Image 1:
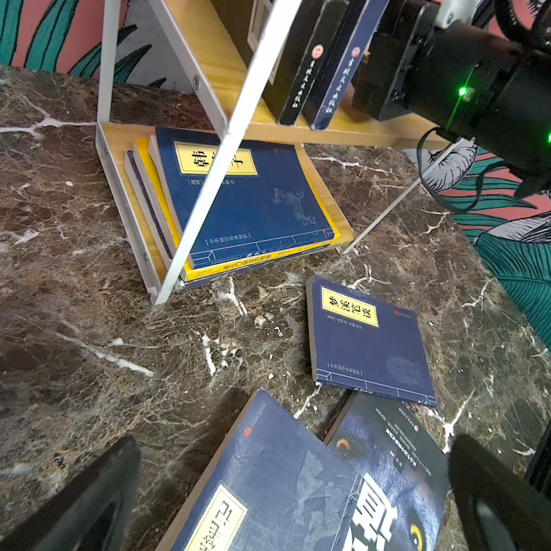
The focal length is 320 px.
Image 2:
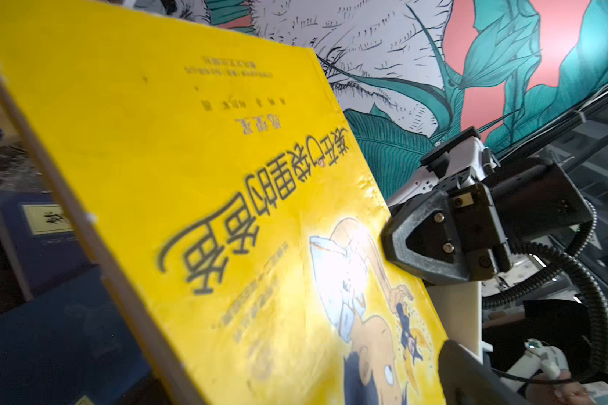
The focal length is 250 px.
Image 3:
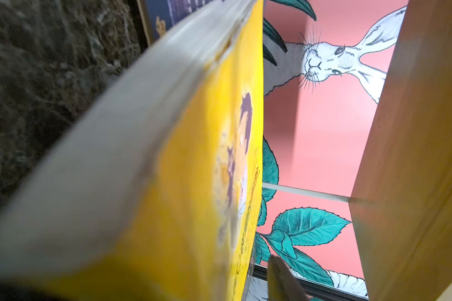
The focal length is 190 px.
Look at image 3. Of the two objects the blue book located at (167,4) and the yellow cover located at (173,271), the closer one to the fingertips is the yellow cover.
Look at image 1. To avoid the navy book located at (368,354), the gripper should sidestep left.
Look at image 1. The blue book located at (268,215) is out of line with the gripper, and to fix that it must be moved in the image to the right.
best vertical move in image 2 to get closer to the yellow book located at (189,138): up
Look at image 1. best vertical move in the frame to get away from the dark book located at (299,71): down
